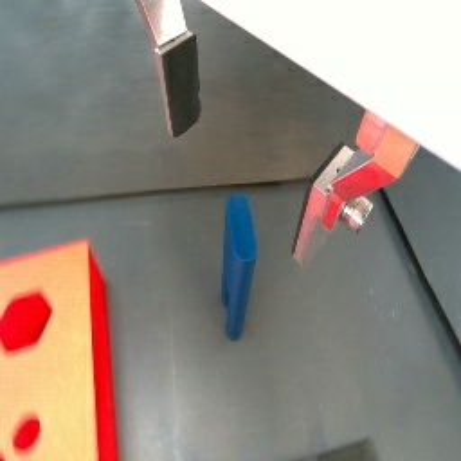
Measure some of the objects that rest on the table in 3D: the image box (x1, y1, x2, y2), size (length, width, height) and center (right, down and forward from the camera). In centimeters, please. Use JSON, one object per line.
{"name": "blue plastic block", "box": [221, 194, 258, 340], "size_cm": [4.0, 1.7, 10.0], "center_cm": [0.3, 2.9, 21.5]}

